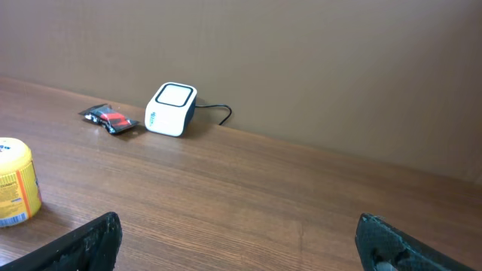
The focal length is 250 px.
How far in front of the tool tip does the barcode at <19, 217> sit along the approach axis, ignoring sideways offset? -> 14.1 cm
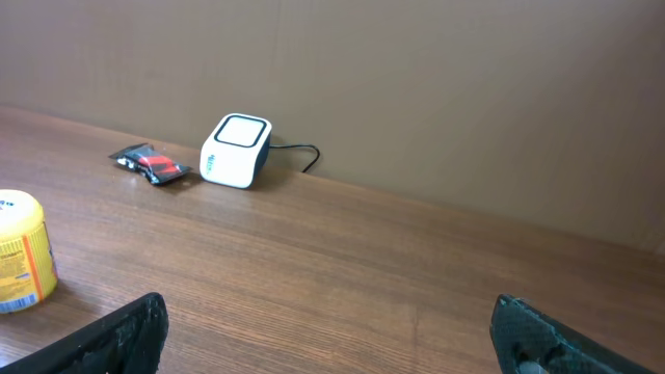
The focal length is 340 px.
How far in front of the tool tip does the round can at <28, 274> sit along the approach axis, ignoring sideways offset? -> 14.8 cm
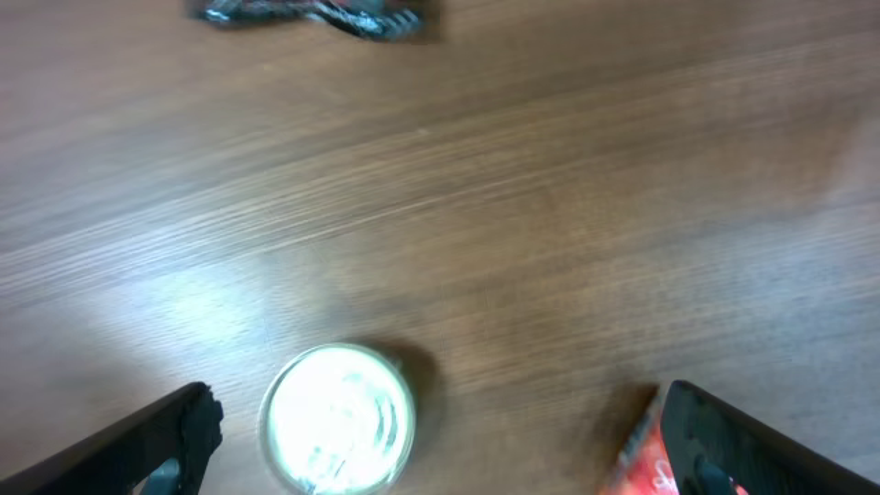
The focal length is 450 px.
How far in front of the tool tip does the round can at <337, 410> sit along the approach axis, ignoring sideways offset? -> 9.1 cm
